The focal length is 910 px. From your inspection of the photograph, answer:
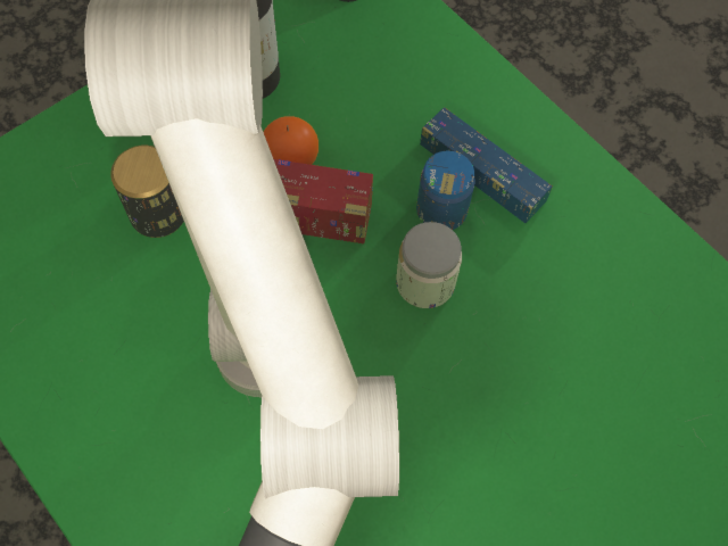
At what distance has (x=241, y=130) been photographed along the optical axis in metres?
0.551

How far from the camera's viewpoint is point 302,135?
45.80 inches

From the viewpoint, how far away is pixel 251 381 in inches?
41.60

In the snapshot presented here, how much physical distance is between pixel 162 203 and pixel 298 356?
1.844 ft

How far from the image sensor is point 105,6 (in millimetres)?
522

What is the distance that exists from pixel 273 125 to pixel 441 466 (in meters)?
0.476

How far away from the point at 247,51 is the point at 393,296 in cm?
65.4

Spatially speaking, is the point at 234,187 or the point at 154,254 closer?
the point at 234,187

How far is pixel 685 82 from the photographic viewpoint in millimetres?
2447

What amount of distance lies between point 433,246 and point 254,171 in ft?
1.723

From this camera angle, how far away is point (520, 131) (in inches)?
49.26

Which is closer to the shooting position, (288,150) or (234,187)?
(234,187)

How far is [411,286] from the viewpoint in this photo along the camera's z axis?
1088 mm

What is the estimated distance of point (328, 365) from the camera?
1.993 feet

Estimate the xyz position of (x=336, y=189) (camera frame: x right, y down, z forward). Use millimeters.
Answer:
(-34, -103, 1119)

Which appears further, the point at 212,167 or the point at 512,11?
the point at 512,11

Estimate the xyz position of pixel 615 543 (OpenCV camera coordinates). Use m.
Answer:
(0.282, 0.302, 1.020)
